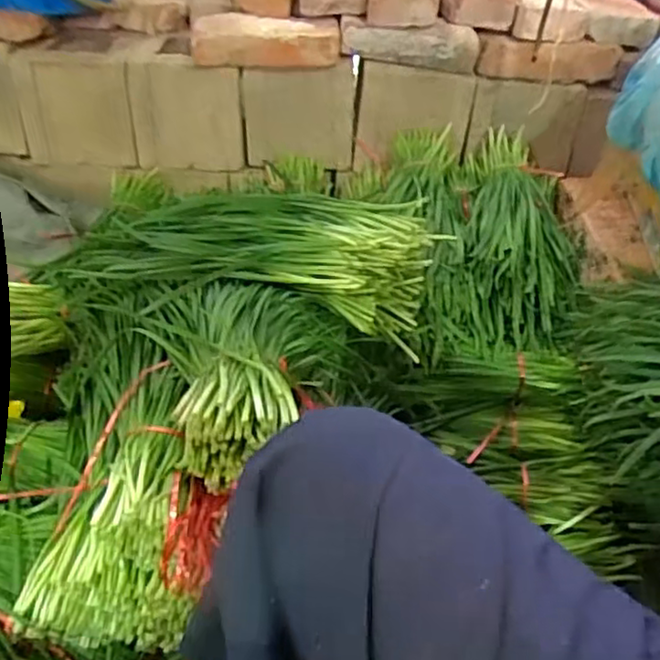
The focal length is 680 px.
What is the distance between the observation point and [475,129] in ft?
4.06

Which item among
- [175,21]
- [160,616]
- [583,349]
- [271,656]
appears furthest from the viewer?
[175,21]

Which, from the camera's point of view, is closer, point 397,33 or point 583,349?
point 583,349

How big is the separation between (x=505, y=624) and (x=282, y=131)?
1.08m

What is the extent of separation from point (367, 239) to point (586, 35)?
60.7 cm

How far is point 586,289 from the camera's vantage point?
988 millimetres

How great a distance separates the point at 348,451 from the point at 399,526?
0.185 ft

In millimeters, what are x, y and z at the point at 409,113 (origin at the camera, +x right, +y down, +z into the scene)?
(150, -404, 1268)

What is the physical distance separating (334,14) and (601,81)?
48.3cm

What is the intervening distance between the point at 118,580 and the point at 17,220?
2.520ft

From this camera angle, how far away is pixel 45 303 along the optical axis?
911mm

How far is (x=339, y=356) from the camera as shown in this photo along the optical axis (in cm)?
78.0

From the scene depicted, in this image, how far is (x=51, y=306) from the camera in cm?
90.4

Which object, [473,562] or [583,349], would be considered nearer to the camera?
[473,562]

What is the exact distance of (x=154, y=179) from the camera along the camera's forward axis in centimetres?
135.0

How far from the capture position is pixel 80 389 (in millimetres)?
814

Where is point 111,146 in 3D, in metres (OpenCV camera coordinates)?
(-0.416, -0.349, 1.292)

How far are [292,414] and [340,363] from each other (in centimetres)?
19.0

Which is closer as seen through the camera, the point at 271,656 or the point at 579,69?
the point at 271,656

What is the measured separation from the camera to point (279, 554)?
1.444 ft

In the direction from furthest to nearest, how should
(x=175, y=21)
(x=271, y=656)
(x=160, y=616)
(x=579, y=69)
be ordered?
(x=175, y=21)
(x=579, y=69)
(x=160, y=616)
(x=271, y=656)

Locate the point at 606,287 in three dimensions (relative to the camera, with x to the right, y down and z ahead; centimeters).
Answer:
(39.6, -6.1, 97.2)

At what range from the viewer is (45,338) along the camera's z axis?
2.920 feet
